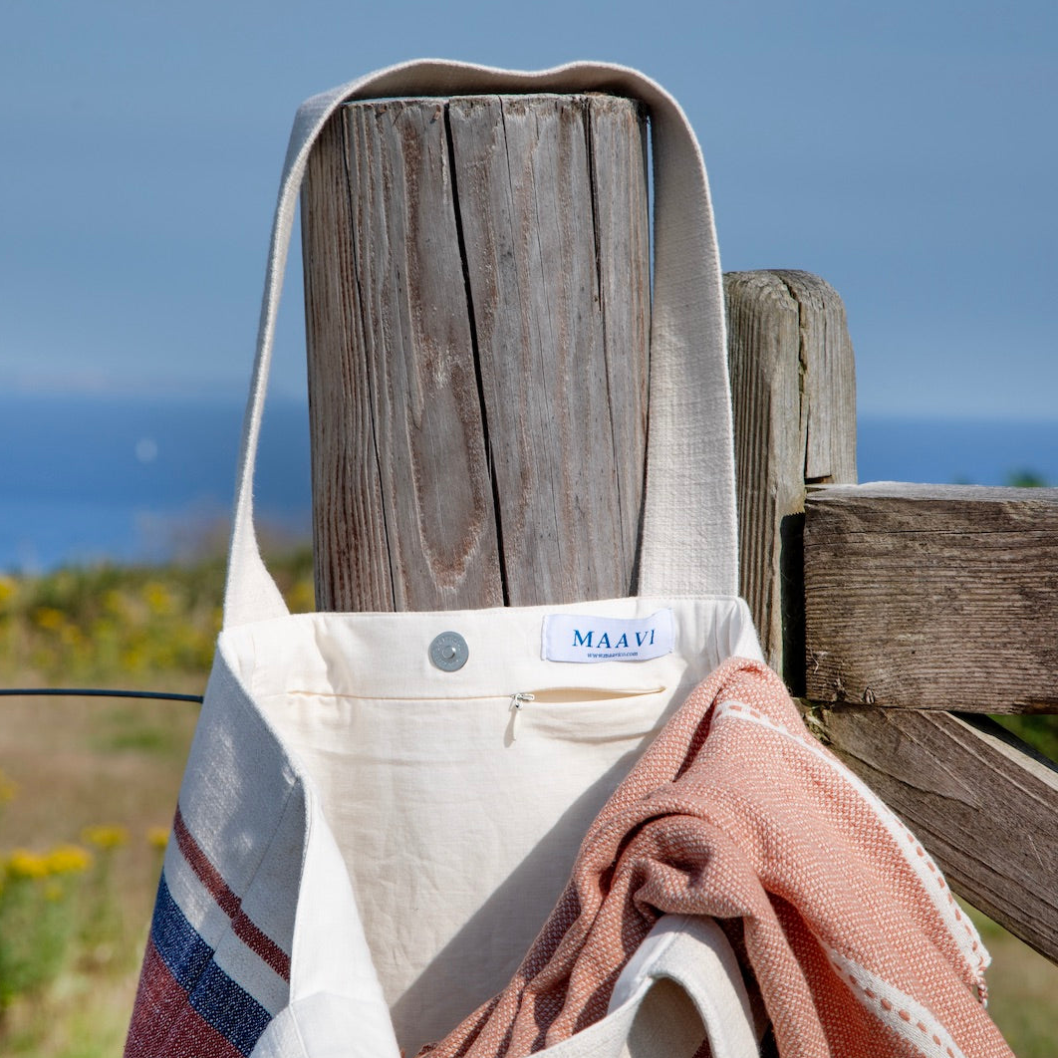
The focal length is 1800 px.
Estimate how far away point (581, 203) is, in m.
0.862
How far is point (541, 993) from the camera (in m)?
0.799
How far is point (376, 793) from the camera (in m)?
0.890
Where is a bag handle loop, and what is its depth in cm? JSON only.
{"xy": [673, 337], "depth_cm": 91.8}
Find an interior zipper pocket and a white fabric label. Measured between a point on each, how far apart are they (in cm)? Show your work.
Interior zipper pocket: at (568, 699), depth ≈ 89.8 cm
White fabric label: at (607, 638), depth ≈ 88.7 cm
Offset in the image plane ≈ 3.6 cm
Depth offset = 89.8 − 88.7 = 1.1 cm
Distance = √(offset in the image plane² + depth offset²) = √(3.6² + 1.1²) = 3.8 cm
